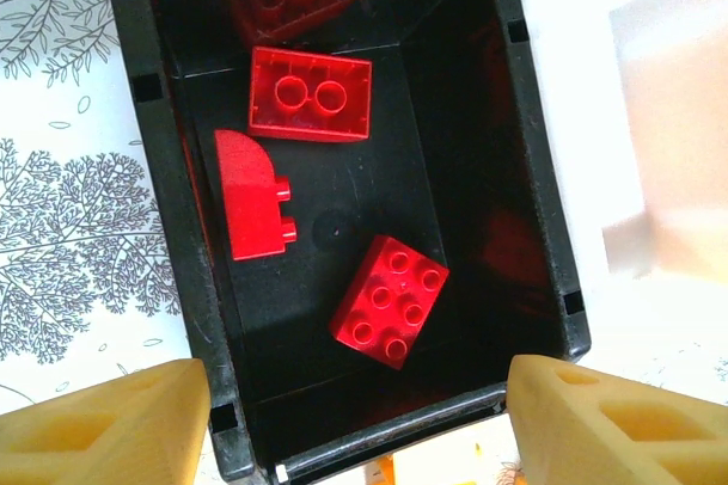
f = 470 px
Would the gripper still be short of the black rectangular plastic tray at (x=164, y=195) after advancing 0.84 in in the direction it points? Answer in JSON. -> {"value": true}
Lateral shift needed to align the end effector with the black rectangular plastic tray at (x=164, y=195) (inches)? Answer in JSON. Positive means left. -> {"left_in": 2.0}
